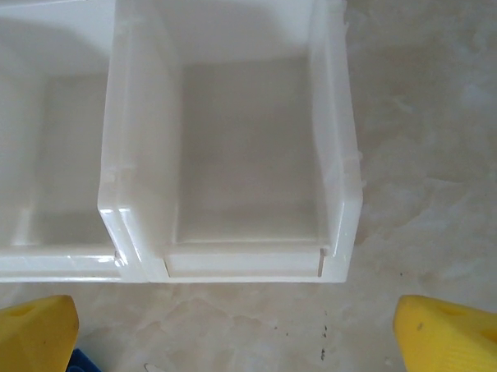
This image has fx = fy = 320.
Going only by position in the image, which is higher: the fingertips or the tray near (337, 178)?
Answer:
the tray near (337, 178)
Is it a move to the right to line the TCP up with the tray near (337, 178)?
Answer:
yes
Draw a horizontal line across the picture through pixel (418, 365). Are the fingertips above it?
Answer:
yes
